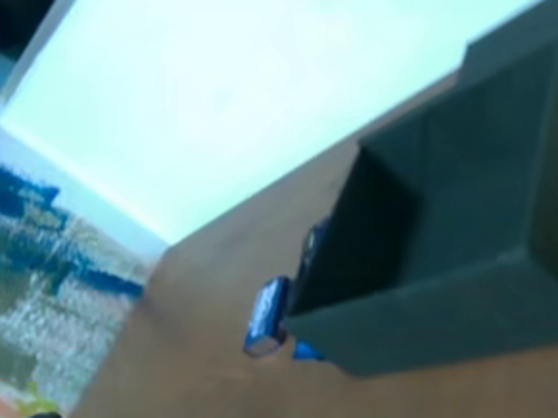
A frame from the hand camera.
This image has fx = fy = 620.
Input: which of the point at (257,286) and the point at (4,246) does the camera see from farther away
Output: the point at (4,246)
Input: What's the camera depth reading for the point at (489,359)?
Output: 14.1 inches
Input: From the viewpoint of this shot, is the point at (250,255) under 70 inches away?
Output: yes
Input: Please estimate how far the point at (48,248) lies from the point at (489,359).
Output: 35.2 inches
